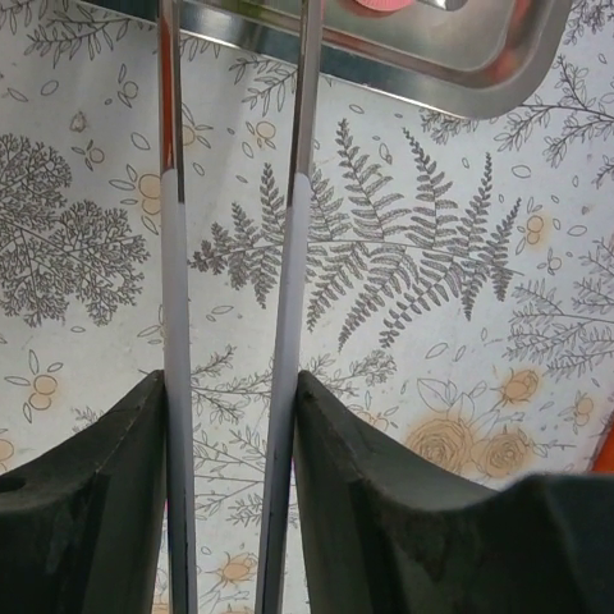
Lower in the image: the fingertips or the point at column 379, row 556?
The point at column 379, row 556.

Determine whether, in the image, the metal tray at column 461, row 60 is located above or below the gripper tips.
Above.

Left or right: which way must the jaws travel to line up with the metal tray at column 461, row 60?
Right.

